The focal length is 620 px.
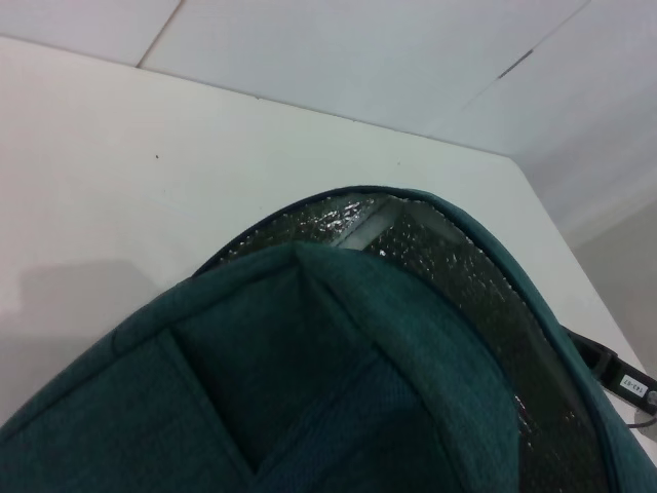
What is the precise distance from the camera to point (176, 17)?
1.362 ft

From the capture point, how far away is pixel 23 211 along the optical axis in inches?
12.61

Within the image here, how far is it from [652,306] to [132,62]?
137.4 centimetres

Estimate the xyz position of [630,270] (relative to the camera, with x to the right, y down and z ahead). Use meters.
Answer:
(0.726, 0.050, 1.483)

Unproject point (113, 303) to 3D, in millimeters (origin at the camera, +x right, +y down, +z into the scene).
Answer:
(-108, 28, 327)

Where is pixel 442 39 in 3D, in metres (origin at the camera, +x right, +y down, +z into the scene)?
(0.106, -0.183, 0.549)

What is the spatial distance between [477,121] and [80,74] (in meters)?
0.467

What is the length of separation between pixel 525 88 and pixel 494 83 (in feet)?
0.191

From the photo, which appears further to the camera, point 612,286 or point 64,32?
point 612,286

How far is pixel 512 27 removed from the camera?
0.574 meters

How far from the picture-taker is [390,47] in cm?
53.3

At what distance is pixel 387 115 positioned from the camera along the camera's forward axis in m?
0.634

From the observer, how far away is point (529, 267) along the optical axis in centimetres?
73.7

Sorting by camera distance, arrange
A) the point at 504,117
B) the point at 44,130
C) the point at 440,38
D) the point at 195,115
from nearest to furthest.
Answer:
the point at 44,130, the point at 195,115, the point at 440,38, the point at 504,117

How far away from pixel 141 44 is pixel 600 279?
1.374m

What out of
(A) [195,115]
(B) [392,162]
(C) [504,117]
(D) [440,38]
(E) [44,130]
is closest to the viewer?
(E) [44,130]

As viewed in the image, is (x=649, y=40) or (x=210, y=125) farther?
(x=649, y=40)

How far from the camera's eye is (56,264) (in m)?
0.317

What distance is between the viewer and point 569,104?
0.778 metres

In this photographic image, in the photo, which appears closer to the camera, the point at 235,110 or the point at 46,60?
the point at 46,60

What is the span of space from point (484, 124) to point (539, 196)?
0.388 meters

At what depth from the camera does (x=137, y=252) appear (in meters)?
0.355

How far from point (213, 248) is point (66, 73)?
0.463 feet
